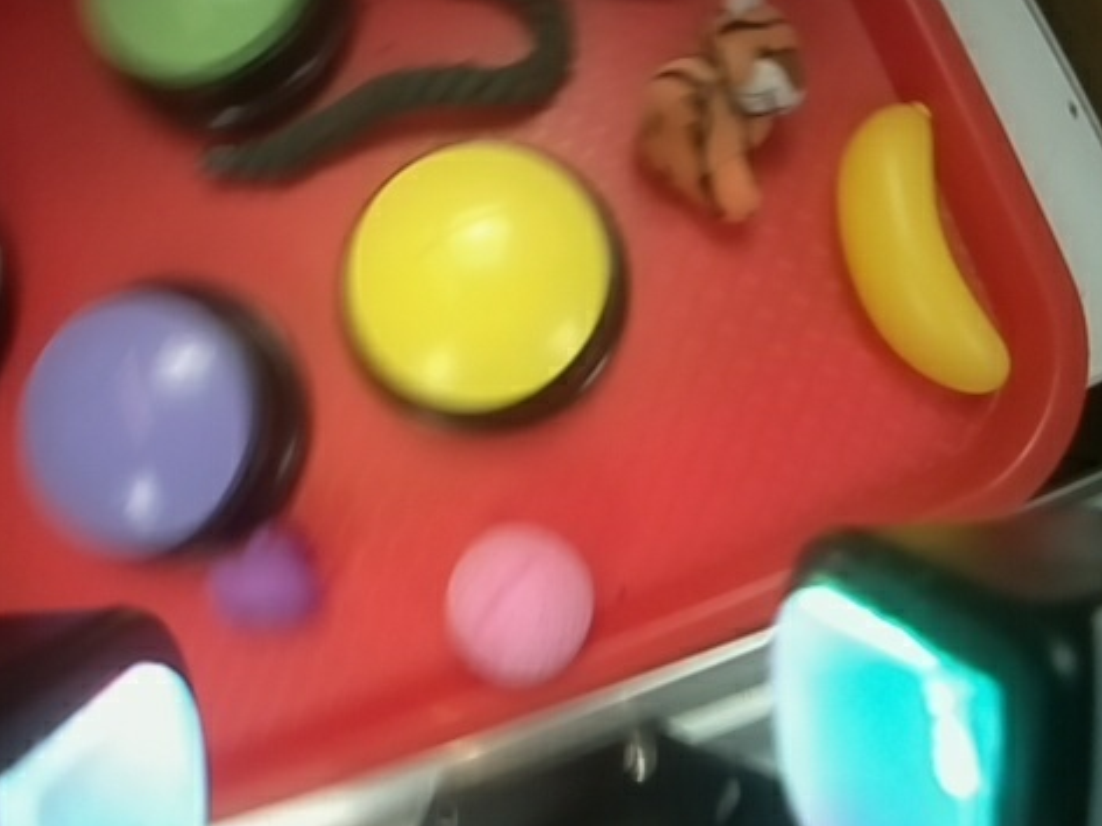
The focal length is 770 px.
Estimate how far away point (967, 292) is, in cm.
22.2
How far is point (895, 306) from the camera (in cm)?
22.3
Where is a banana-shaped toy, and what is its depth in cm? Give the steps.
Location: (921, 306)
Edges: (866, 123), (954, 389)
Span in the image = sqrt((954 - 866)**2 + (389 - 123)**2) = 280 px
Actual span ~ 8.4 cm
Depth = focal length * actual span / span in the image = 770 * 8.4 / 280 = 23.1 cm
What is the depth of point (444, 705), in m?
0.23
